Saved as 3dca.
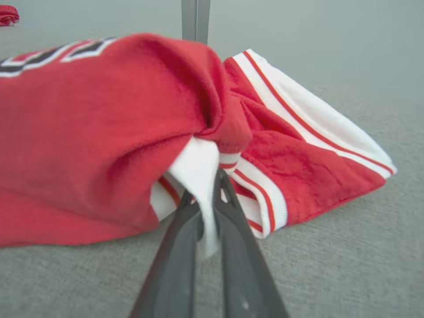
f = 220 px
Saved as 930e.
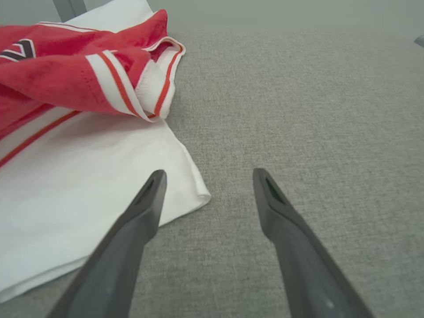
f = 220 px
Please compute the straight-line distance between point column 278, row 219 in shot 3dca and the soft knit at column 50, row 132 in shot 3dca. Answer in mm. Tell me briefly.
120 mm
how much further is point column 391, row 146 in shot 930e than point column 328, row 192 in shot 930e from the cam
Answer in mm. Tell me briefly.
Point column 391, row 146 in shot 930e sits 27 mm further back.
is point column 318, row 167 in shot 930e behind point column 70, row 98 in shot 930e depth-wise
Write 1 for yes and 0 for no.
1
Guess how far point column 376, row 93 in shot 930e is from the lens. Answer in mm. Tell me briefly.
That's 199 mm.
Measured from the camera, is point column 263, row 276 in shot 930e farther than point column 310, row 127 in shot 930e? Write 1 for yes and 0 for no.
0
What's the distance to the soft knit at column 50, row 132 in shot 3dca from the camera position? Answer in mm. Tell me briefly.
That's 76 mm.
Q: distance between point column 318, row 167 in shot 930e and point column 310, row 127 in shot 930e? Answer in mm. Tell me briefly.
Estimated: 36 mm.
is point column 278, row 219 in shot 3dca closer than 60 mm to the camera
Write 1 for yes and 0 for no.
0
